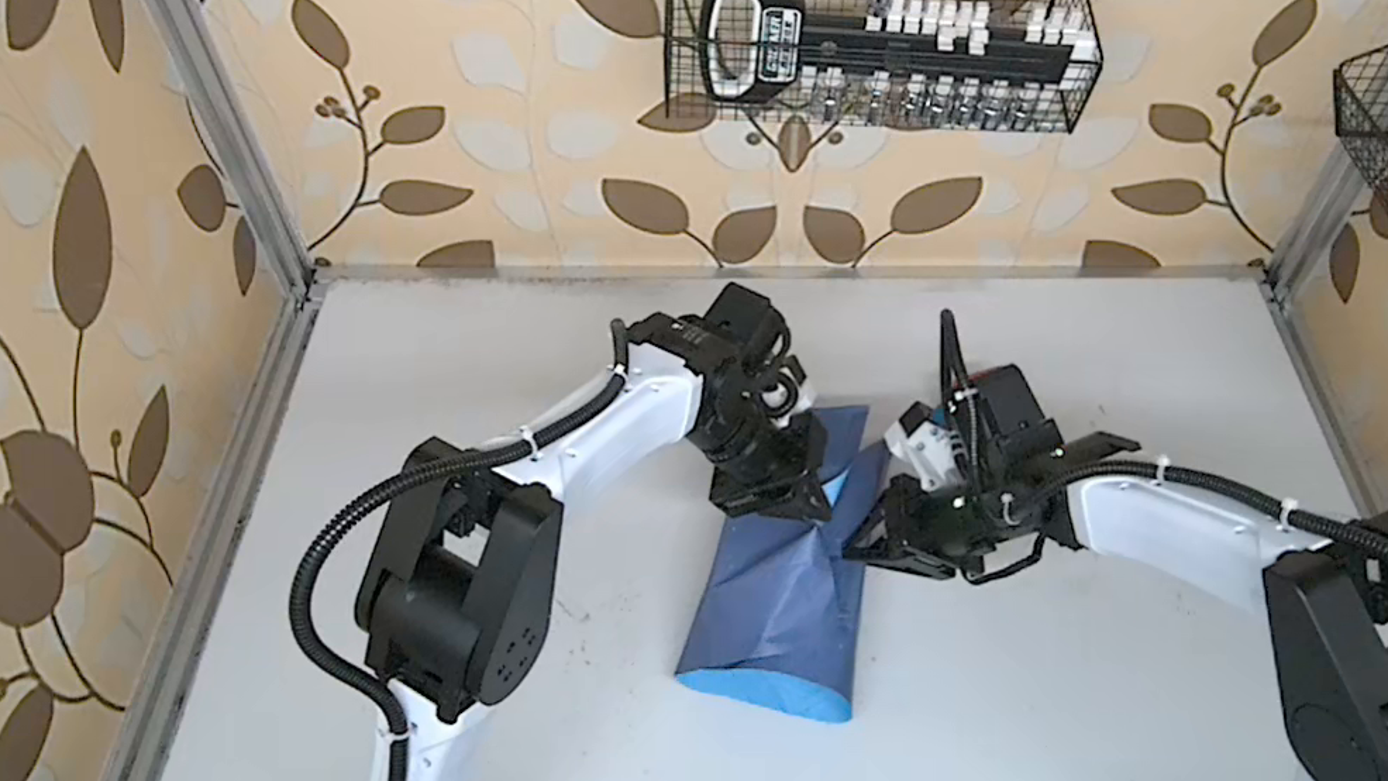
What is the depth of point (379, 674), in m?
0.584
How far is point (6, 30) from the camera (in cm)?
78.5
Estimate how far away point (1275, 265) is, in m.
1.237
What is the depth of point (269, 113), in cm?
109.6
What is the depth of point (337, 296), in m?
1.234
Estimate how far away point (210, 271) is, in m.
1.115
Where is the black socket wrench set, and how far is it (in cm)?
(911, 61), 84.7 cm
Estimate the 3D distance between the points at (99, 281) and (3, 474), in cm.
19.7
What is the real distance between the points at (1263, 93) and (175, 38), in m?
1.085
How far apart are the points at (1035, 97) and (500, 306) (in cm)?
66.6
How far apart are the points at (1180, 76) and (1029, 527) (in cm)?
59.4
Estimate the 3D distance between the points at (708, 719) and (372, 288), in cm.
65.5
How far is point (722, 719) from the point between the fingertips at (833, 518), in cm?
19.6
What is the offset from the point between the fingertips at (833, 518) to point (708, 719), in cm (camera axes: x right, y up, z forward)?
-11.0, -16.7, -3.3
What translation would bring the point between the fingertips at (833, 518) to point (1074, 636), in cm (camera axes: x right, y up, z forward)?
21.1, -10.4, -0.4
